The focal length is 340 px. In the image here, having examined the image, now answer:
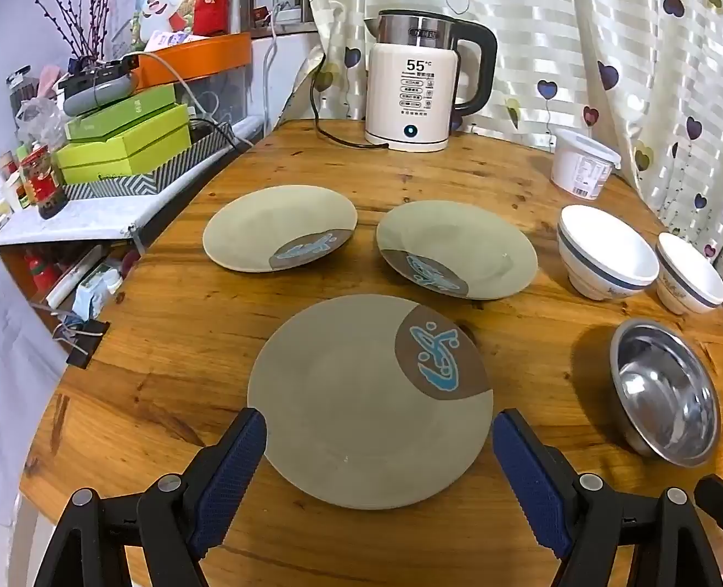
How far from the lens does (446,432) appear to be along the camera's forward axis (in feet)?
0.591

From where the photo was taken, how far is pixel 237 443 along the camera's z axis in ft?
0.275

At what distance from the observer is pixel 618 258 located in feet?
0.892

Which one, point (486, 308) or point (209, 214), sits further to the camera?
point (209, 214)

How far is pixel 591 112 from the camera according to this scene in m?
0.547

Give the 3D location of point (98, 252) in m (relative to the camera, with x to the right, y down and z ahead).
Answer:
(-0.700, -0.126, 0.691)

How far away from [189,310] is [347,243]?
157 mm

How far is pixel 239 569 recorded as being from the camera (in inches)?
4.89

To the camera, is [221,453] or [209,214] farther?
[209,214]

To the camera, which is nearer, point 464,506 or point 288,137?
point 464,506

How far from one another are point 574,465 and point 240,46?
0.825m

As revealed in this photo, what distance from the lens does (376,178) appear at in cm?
42.4

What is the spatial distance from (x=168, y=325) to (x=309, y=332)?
0.410 feet

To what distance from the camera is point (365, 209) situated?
0.363 metres

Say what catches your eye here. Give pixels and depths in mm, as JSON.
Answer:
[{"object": "electric kettle", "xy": [414, 87], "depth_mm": 433}]

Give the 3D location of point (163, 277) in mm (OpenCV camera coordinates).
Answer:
(-191, -19, 285)

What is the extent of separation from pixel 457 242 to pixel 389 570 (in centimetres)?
27.4

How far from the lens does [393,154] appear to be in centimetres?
49.3
